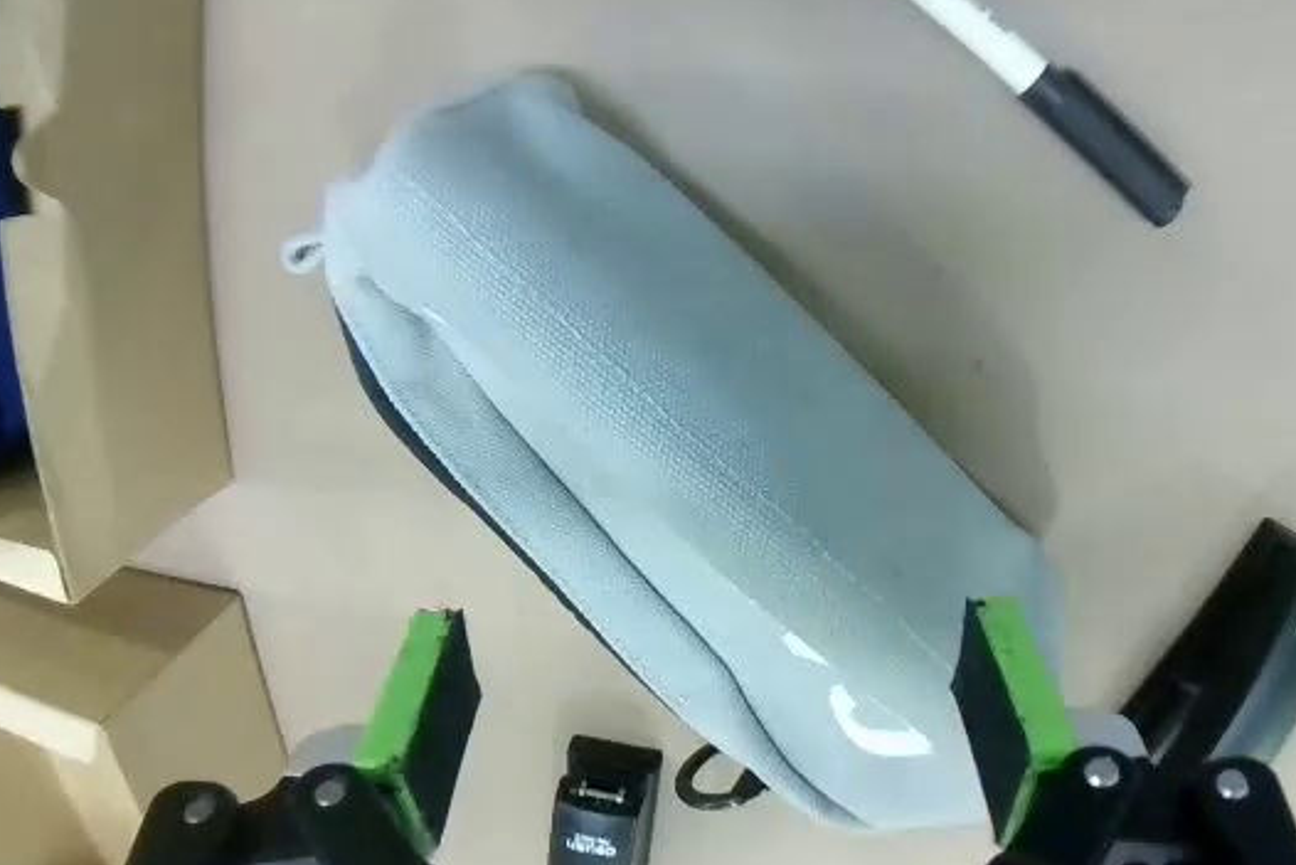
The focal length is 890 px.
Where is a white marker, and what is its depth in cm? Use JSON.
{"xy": [967, 35], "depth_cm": 19.9}
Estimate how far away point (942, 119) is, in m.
0.21
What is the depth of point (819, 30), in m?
0.21
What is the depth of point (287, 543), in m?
0.29
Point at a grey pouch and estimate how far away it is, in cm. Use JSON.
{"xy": [671, 457], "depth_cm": 17.2}
